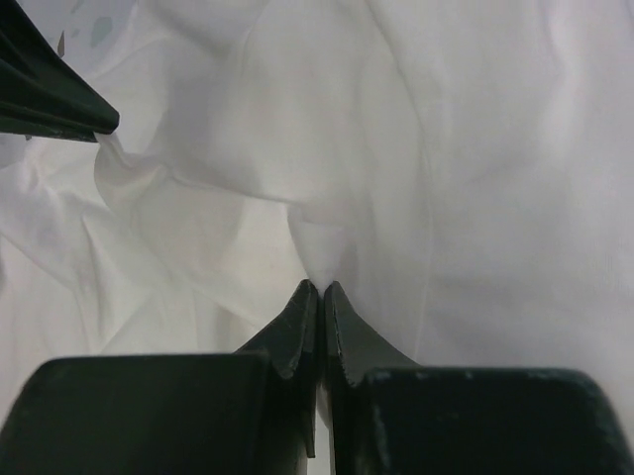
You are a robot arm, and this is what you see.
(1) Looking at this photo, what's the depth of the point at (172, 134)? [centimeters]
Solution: I'd estimate 20.8 centimetres.
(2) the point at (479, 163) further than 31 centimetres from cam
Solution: no
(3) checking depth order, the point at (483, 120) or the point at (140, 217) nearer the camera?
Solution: It's the point at (483, 120).
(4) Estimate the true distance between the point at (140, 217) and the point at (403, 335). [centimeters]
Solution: About 14.9 centimetres apart.
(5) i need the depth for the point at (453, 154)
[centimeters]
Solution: Estimated at 14.8 centimetres.
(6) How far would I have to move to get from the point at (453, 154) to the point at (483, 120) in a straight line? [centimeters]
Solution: Approximately 1.6 centimetres.
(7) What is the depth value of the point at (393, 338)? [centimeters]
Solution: Close to 15.5 centimetres.
